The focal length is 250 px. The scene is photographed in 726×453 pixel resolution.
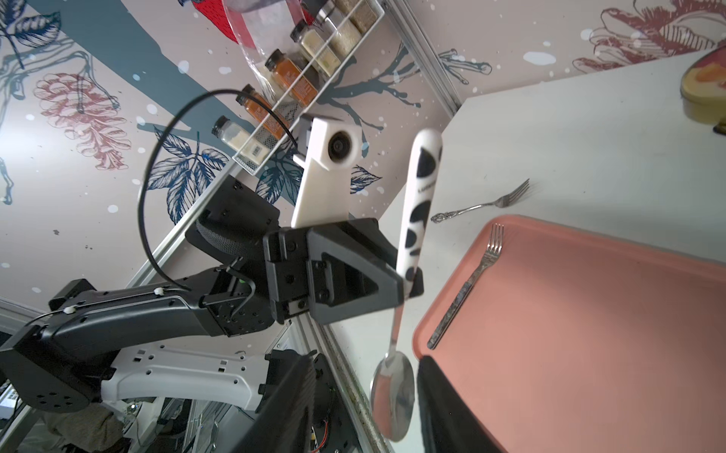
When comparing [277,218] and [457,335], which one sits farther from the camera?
[457,335]

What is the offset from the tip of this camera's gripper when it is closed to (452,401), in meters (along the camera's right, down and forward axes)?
(0.024, -0.004, -0.024)

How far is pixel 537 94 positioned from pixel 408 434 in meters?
0.662

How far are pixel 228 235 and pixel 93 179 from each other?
0.497 m

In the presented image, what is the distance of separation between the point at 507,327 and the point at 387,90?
62.9cm

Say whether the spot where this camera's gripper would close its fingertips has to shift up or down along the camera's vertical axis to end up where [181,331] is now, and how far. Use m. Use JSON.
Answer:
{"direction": "down", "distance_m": 0.061}

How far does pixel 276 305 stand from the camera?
188mm

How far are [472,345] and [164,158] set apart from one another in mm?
675

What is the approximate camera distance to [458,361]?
36.4 centimetres

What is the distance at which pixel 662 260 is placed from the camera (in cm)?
27.6

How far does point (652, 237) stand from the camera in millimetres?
296

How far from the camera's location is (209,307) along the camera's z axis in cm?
26.5

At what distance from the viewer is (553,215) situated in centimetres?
38.9

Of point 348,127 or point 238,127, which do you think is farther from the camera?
point 238,127

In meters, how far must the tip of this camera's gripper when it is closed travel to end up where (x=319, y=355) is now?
0.525

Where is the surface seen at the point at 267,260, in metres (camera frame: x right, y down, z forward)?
(-0.072, 0.025, 0.190)

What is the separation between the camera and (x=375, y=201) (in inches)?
31.05

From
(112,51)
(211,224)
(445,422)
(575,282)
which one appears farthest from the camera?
(112,51)

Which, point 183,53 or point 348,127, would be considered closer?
point 348,127

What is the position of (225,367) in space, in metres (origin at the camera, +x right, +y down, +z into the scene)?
(-0.210, 0.202, 0.384)

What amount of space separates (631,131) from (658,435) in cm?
36.7

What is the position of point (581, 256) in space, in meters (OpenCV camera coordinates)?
(0.282, 0.039, 0.331)

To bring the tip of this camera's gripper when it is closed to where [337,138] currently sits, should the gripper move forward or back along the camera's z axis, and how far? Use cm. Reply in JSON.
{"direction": "forward", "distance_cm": 8.9}

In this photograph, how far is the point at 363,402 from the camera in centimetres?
44.9

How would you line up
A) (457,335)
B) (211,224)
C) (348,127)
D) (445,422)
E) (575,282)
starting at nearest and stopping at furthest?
(445,422) < (348,127) < (211,224) < (575,282) < (457,335)

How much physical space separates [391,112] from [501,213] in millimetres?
440

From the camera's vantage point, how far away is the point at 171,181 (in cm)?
55.6
